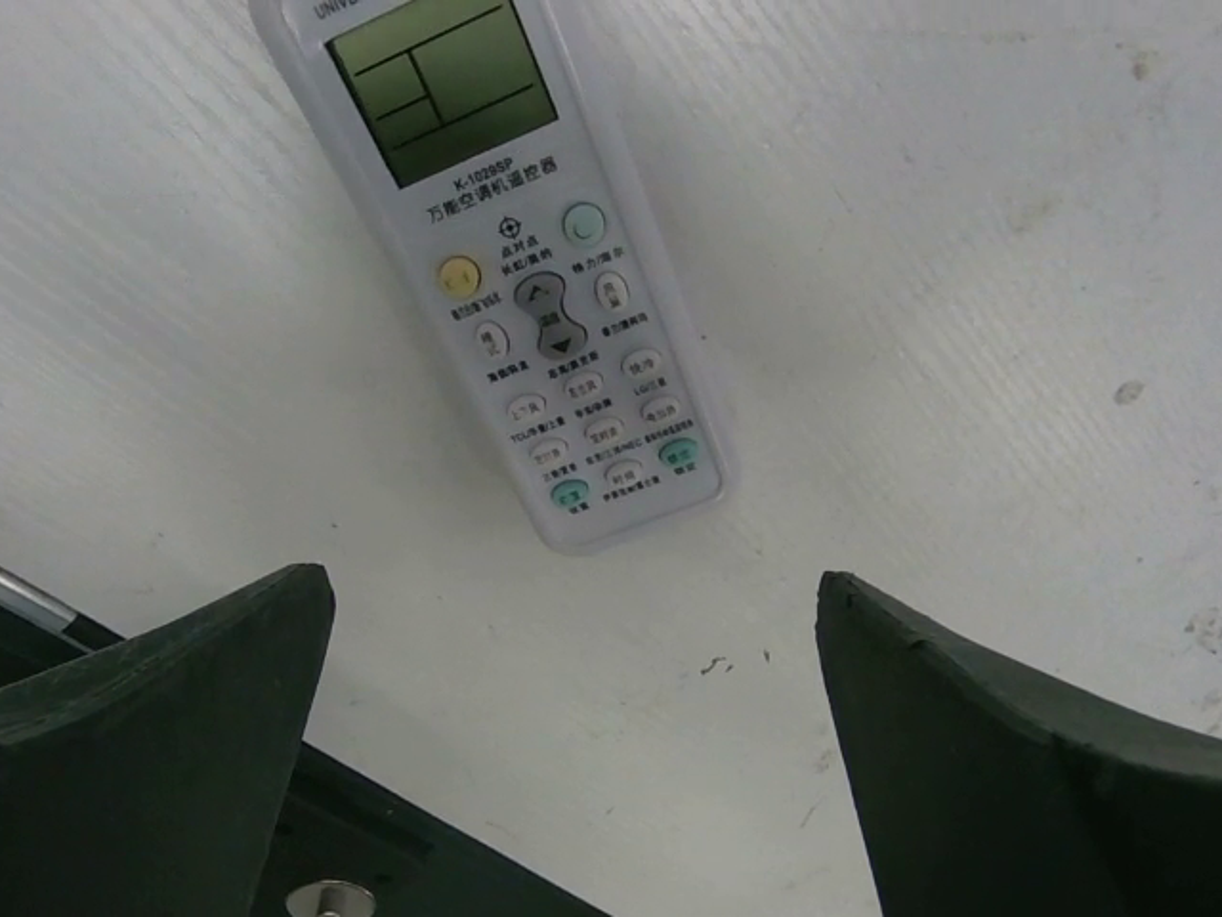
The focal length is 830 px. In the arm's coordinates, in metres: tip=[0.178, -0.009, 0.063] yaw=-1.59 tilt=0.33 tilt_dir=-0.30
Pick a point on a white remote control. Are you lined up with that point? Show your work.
White remote control: pixel (445, 86)
Going straight down, the gripper lands at: (558, 468)
Offset right in the picture ≈ -0.017 m
Offset up in the picture ≈ 0.074 m
Picture right, in the arm's axes = (cos(yaw), sin(yaw)) = (cos(-1.59), sin(-1.59)) = (-0.019, -1.000)
Picture up, in the arm's axes = (-sin(yaw), cos(yaw)) = (1.000, -0.019)
Move = offset right × picture right + offset up × picture up = -0.017 × (-0.019, -1.000) + 0.074 × (1.000, -0.019) = (0.074, 0.016) m
Target = tip + move = (0.178, -0.009) + (0.074, 0.016) = (0.252, 0.007) m
Distance to move = √(0.074² + 0.016²) = 0.076 m
Lined up (within 0.02 m)? 0.076 ≥ 0.02, so no
